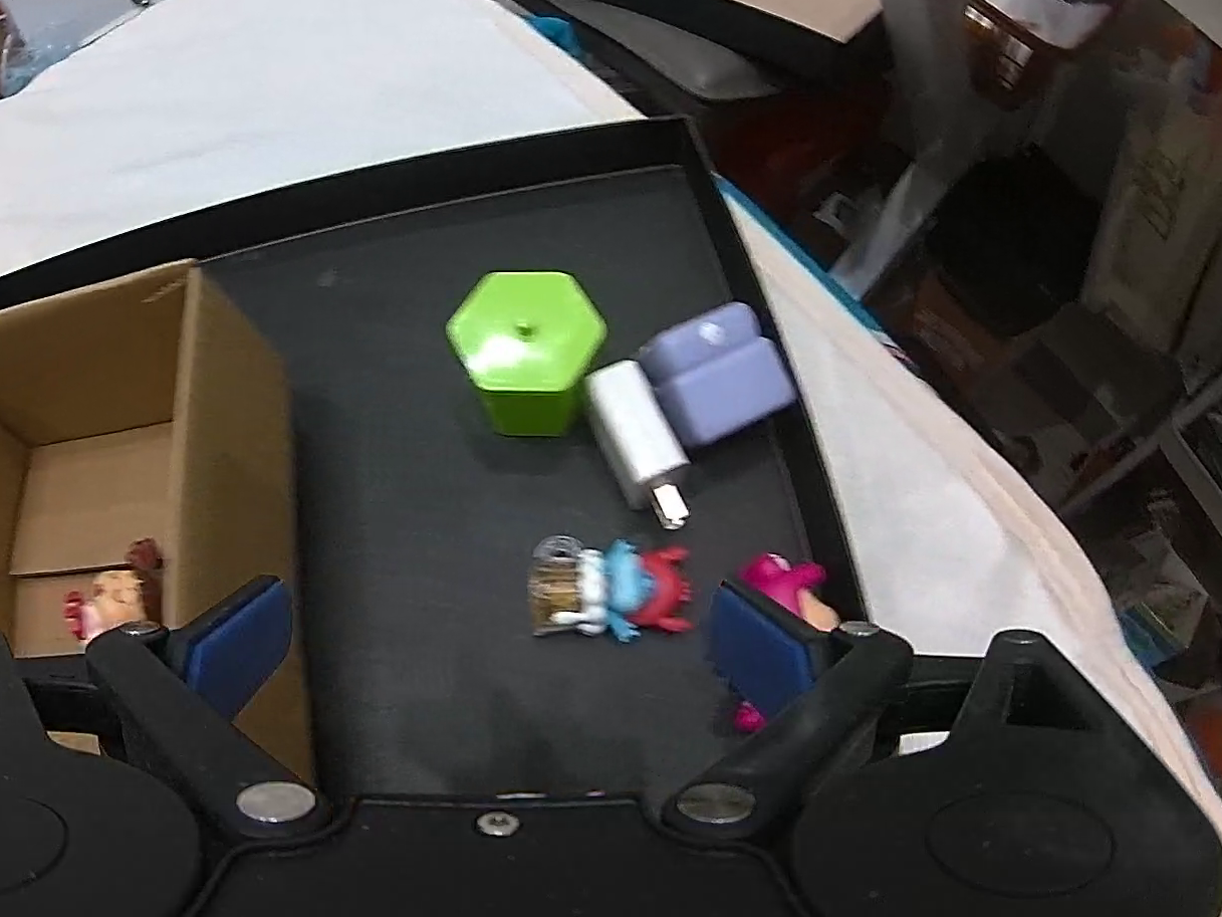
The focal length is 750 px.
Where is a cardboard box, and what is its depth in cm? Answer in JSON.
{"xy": [62, 430], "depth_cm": 31.2}
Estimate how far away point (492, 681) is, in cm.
26.5
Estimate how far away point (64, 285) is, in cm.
36.8
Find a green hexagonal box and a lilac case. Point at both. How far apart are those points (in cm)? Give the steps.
Green hexagonal box: pixel (525, 335), depth ≈ 27.6 cm
Lilac case: pixel (731, 326), depth ≈ 27.0 cm
Offset across the image ≈ 7.7 cm
Depth offset = 27.6 − 27.0 = 0.6 cm
Straight-line distance = √(offset across the image² + depth offset²) = √(7.7² + 0.6²) = 7.7 cm
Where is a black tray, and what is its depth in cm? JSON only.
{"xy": [425, 512], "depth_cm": 30.0}
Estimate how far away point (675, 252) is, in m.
0.34
